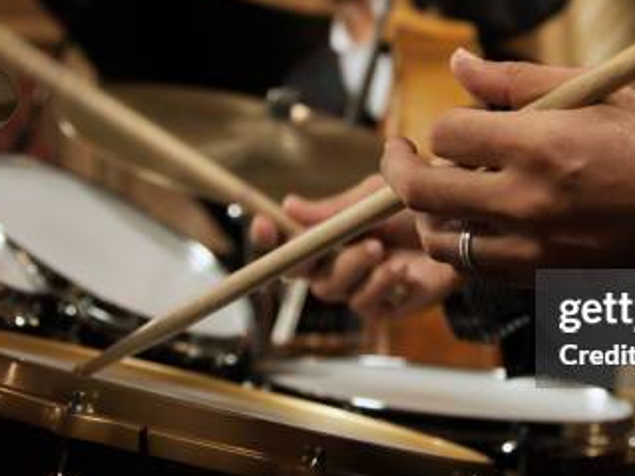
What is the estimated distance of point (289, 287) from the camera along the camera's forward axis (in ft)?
6.81

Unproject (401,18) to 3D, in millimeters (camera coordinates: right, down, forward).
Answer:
(203, -536, 2564)

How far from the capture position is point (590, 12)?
3134 millimetres

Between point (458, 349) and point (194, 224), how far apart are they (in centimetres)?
203

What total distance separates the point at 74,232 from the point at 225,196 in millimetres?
251

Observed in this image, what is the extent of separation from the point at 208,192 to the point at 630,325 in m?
0.91

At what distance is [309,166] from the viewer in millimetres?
1899

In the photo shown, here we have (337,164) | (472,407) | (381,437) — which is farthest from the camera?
(337,164)

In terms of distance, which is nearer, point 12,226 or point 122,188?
point 12,226

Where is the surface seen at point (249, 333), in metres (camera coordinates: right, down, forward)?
(-0.07, 0.10, 1.18)

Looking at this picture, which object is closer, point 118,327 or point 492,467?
point 492,467

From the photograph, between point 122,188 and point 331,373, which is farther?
point 122,188

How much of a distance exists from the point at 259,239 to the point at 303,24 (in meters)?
2.08

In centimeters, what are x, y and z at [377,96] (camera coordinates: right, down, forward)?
(16, -38, 284)

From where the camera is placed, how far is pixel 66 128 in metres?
1.84

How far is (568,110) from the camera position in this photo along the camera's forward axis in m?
0.49

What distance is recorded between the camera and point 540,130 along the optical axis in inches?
19.0

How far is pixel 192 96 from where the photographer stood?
6.44 ft

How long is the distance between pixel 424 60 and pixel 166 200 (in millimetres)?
1771

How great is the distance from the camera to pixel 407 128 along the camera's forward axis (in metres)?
2.34

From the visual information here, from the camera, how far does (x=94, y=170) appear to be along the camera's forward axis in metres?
3.92

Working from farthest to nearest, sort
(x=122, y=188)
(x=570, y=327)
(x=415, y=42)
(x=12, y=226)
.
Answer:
(x=122, y=188) > (x=415, y=42) > (x=12, y=226) > (x=570, y=327)

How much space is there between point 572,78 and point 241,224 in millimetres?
1682
